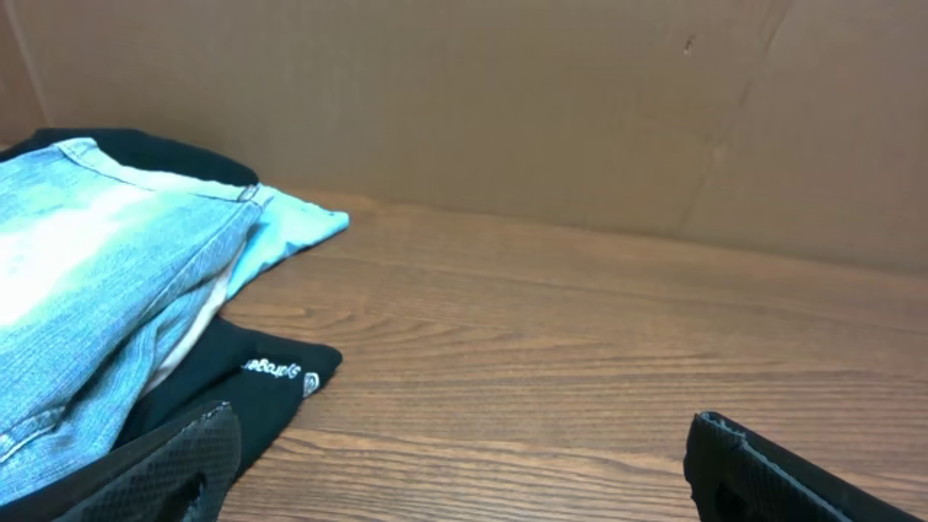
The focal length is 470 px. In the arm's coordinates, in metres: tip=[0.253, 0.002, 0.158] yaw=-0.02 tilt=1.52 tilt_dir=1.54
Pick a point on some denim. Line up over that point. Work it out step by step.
Denim: pixel (123, 237)
Where the gripper would land: below the image
Error right in the image ~ -0.230 m
Error up in the image ~ 0.237 m
Image right, in the arm's axes = (cos(yaw), sin(yaw)) = (cos(-0.02), sin(-0.02)) = (1.000, -0.020)
Image up, in the arm's axes = (-sin(yaw), cos(yaw)) = (0.020, 1.000)
Move = error right * image right + error up * image up = -0.230 * (1.000, -0.020) + 0.237 * (0.020, 1.000) = (-0.225, 0.242) m
New position = tip + move = (0.253, 0.002) + (-0.225, 0.242) = (0.028, 0.244) m
Distance to move = sqrt((-0.225)**2 + 0.242**2) = 0.330 m
Lined up before the move (within 0.02 m)? 0.330 >= 0.02, so no
